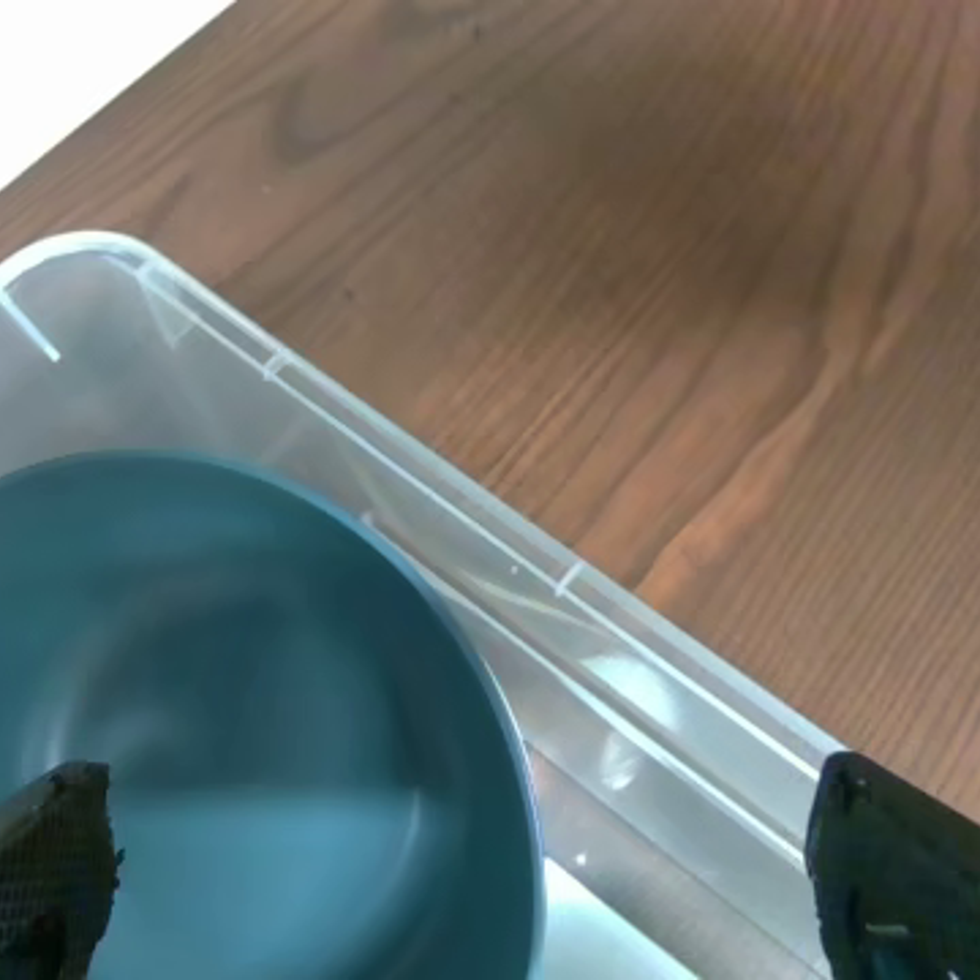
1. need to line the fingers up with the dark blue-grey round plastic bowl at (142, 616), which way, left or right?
Left
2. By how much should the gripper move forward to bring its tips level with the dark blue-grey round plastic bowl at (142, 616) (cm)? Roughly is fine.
12 centimetres
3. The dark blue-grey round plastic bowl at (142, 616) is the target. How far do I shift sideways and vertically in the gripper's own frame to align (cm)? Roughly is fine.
8 centimetres to the left; 6 centimetres down
